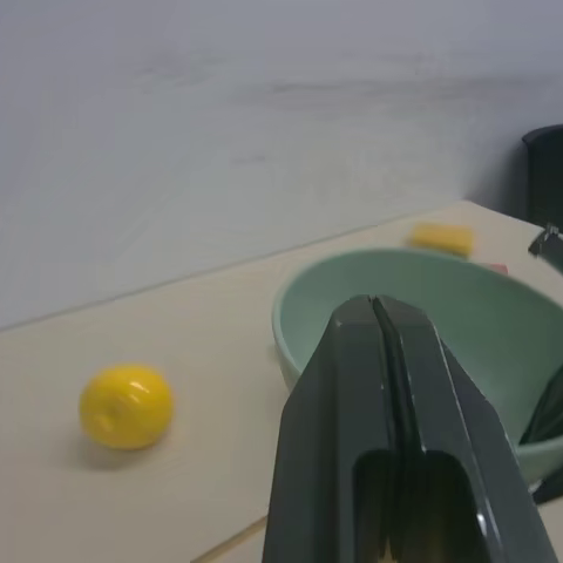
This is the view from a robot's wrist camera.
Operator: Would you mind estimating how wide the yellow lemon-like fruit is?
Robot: 68 mm
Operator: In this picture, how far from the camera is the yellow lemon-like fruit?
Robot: 337 mm
